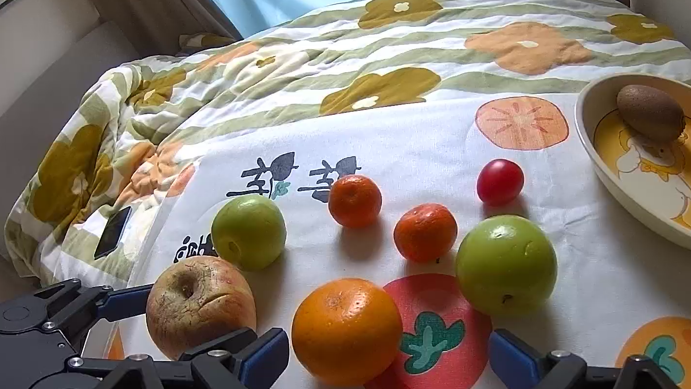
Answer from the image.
<question>If the robot pushed the big orange located at (347, 331) sideways toward the kiwi, would it push to the right or left, as seen by the camera?</question>
<answer>right</answer>
<question>To make space for a caption beside the kiwi, away from the big orange located at (347, 331), should the image be padded on the left or right edge?</question>
<answer>right</answer>
<question>Moving your eyes upward from the bottom of the picture, which do you hit first: the kiwi or the big orange located at (347, 331)?</question>
<answer>the big orange</answer>
<question>Turning the camera which way, left or right, would succeed in moving the bowl located at (678, 191) toward the centre of the frame?</question>
<answer>right</answer>
